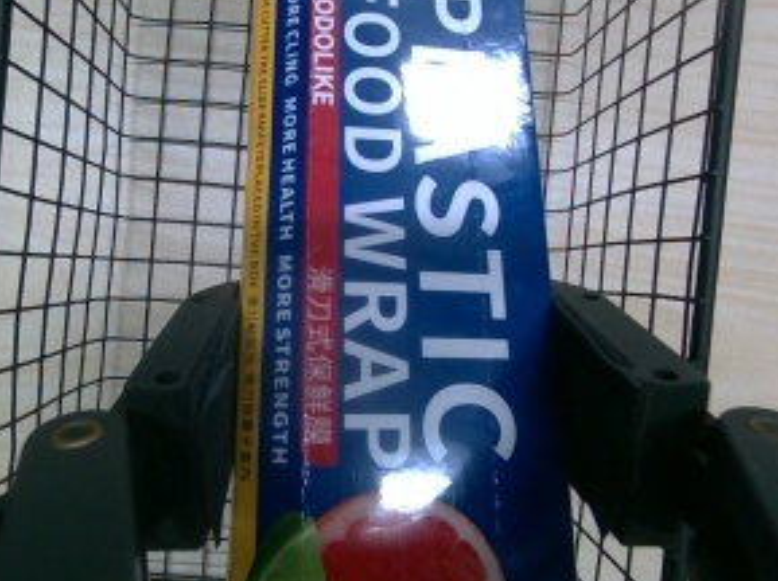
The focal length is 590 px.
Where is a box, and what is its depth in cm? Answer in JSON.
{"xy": [402, 507], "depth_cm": 7.4}
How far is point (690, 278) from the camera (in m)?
0.183
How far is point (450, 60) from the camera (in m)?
0.092
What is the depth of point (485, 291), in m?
0.084
